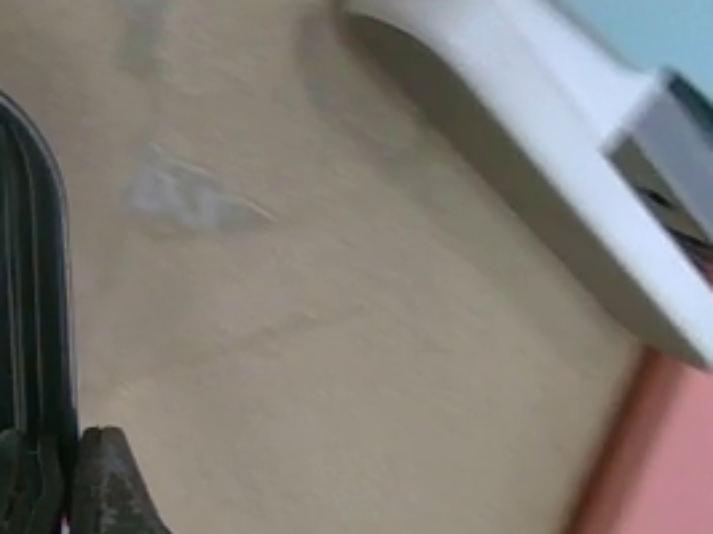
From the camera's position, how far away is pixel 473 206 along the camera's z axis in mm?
214

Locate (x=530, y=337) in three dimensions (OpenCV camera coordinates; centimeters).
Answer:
(3.2, 1.4, 23.5)

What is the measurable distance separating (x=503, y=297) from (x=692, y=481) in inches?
3.26

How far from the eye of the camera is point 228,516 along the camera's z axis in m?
0.211

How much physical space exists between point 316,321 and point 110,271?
0.042m

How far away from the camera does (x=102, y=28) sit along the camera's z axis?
0.535ft

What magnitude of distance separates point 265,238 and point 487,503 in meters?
0.087

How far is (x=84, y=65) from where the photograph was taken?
6.45 inches

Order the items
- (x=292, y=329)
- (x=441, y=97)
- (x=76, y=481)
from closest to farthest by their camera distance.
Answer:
(x=76, y=481) < (x=441, y=97) < (x=292, y=329)

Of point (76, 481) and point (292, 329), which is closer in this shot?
point (76, 481)

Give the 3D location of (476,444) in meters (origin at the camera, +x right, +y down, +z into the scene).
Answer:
(0.023, 0.035, 0.239)

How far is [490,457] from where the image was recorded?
9.55 inches

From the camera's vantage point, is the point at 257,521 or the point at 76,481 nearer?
the point at 76,481

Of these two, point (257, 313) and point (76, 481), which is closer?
point (76, 481)

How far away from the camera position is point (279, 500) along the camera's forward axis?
21.7 cm

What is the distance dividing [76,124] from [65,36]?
0.044 feet

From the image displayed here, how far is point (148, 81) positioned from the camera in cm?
17.0

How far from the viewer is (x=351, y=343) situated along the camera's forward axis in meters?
0.211

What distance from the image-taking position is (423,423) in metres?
0.229

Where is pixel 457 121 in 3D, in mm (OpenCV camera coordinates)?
(15, -23, 187)

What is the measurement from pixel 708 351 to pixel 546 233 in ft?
0.115

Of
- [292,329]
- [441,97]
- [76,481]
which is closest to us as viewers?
[76,481]
